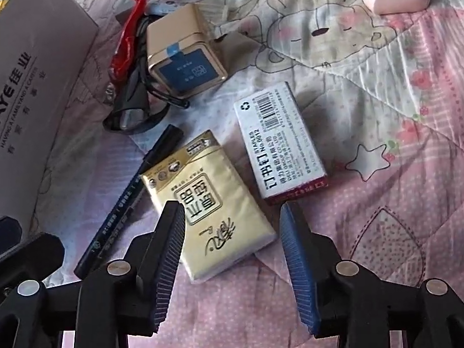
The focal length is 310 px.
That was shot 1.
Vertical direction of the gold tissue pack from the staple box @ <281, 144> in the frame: down
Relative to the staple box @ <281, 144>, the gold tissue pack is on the left in the image.
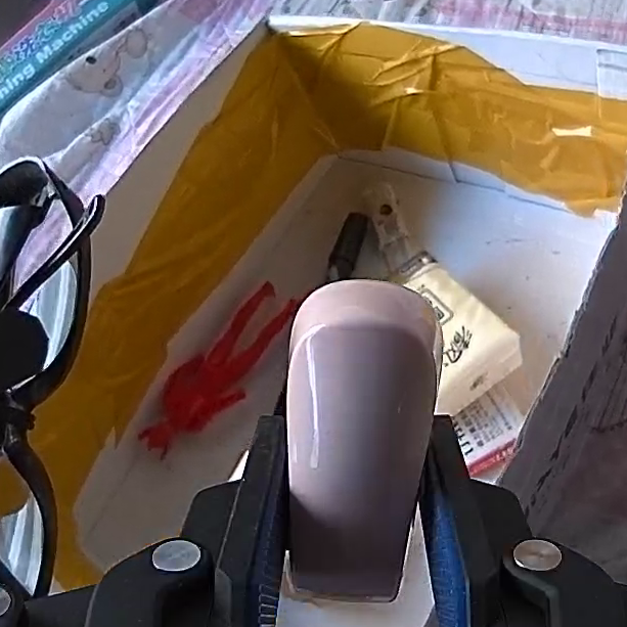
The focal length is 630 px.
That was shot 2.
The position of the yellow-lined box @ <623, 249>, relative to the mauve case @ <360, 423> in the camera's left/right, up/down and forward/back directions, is 9.4 centimetres right, 3.0 centimetres up and 11.0 centimetres forward.
